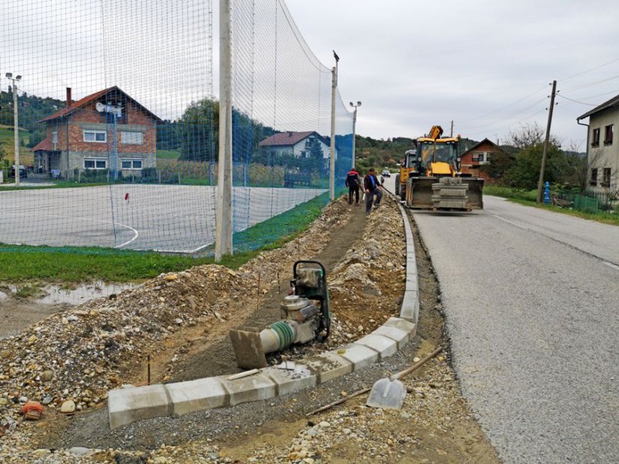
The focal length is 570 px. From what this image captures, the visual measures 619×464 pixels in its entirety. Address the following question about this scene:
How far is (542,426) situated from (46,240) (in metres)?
11.8

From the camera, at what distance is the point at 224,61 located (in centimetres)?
954

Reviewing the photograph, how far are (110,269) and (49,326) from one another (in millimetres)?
3876

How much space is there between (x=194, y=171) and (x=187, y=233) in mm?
2351

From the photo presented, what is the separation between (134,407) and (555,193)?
113 ft

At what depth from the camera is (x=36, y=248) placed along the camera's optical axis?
1119 cm

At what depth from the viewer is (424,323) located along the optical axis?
21.5ft

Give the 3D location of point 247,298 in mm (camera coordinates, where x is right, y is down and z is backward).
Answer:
(-808, 877, -7461)

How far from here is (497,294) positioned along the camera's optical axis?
7582 mm

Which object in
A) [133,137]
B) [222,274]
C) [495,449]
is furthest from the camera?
[133,137]

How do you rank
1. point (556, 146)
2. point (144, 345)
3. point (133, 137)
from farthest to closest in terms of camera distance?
point (556, 146), point (133, 137), point (144, 345)

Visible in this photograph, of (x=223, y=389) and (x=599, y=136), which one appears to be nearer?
(x=223, y=389)

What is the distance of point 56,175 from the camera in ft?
55.8

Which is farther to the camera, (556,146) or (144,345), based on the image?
(556,146)

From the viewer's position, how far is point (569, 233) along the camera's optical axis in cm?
1497

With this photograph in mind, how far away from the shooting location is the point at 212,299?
276 inches

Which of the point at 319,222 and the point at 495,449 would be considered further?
the point at 319,222

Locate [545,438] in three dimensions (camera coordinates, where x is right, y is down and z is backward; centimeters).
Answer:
(152, 133, -368)

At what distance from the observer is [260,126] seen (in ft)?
41.6

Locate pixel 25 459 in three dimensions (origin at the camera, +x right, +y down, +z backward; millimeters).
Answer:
(-1703, 1366, -3404)

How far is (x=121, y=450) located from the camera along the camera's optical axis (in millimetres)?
3547

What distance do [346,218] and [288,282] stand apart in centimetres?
1192

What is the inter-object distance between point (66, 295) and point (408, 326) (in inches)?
184
